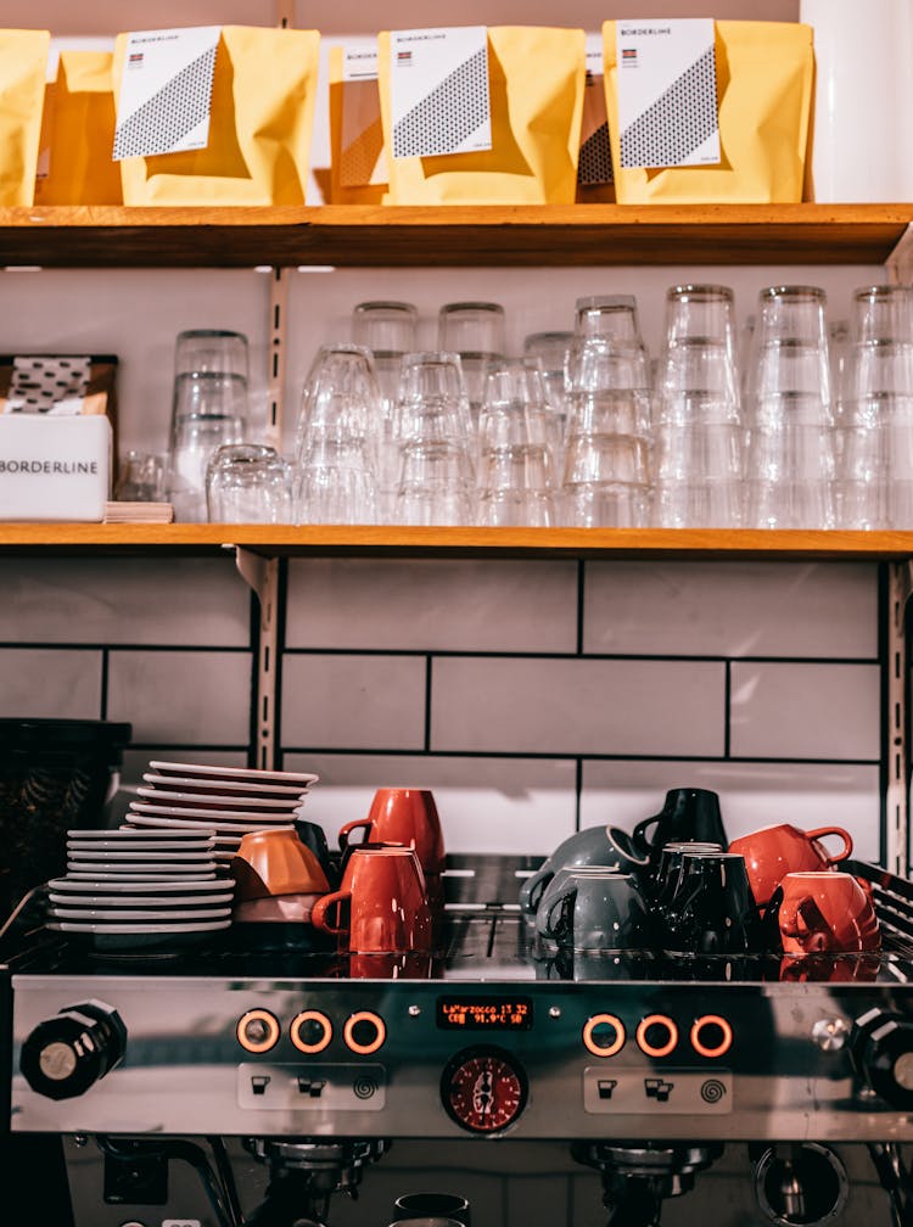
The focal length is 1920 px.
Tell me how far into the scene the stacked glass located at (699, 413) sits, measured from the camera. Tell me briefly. 5.5ft.
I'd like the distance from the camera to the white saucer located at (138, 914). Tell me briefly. Maybe 4.9ft.
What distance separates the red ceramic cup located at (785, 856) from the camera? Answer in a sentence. The camera is 5.3ft from the red ceramic cup located at (785, 856).
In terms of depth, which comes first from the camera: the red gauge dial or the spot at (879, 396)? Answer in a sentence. That's the red gauge dial.
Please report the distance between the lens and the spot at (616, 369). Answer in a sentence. The depth is 5.6ft.
